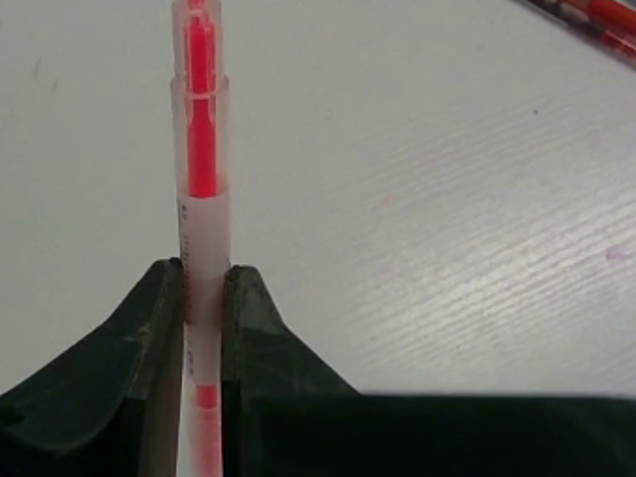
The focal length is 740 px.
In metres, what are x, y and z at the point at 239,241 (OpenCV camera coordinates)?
(-0.040, 0.001, 0.370)

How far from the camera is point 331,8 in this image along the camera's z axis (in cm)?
39.7

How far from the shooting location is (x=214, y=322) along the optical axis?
14.7 cm

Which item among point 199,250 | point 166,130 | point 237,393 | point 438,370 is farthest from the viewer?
point 166,130

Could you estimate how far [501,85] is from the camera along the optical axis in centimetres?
38.5

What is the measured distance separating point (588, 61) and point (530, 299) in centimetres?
12.8

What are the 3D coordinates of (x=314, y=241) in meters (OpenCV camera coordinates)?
(-0.003, 0.001, 0.369)

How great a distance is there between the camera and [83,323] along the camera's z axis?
362 mm

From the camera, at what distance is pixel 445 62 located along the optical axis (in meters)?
0.388

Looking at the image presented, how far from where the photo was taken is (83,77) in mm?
391

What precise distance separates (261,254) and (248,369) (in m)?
0.278

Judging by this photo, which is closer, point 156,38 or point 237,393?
point 237,393

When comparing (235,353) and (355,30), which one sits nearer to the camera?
(235,353)

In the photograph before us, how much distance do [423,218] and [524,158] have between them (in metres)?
0.059

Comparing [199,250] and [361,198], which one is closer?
[199,250]

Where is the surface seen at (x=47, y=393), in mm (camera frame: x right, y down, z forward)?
(-30, 17, 80)

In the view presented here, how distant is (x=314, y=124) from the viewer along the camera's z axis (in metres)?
0.382

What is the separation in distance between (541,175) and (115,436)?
1.102 ft

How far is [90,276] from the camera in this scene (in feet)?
1.204

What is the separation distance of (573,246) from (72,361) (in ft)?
1.029

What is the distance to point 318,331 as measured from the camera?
1.178ft

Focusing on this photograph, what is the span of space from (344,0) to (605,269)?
0.190m

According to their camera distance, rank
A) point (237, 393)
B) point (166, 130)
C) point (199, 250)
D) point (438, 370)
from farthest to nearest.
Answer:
point (166, 130), point (438, 370), point (199, 250), point (237, 393)
